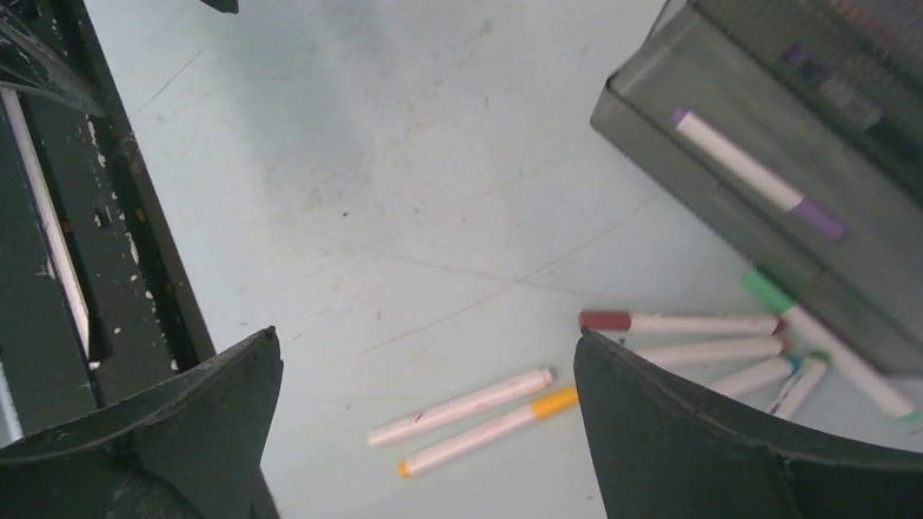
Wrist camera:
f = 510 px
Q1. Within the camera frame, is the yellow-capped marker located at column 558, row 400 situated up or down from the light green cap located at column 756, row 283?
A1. Down

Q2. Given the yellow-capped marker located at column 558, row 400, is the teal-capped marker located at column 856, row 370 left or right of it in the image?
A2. Right

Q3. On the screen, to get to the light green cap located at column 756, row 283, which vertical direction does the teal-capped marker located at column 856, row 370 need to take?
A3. Up

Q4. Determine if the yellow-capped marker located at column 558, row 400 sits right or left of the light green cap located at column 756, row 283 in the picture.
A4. Left

